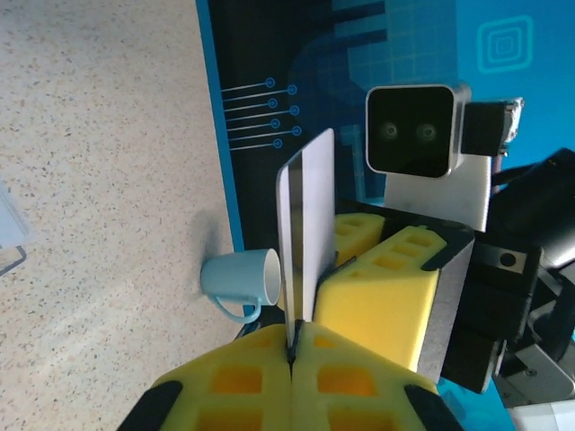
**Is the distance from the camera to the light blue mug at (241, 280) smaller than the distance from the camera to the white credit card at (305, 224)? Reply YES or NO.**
NO

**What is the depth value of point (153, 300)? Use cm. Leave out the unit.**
41

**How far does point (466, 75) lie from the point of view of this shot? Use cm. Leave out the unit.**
56

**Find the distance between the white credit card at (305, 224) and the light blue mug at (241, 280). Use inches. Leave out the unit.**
17

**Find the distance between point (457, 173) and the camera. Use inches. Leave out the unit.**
6

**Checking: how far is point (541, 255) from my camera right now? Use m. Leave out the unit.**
0.14

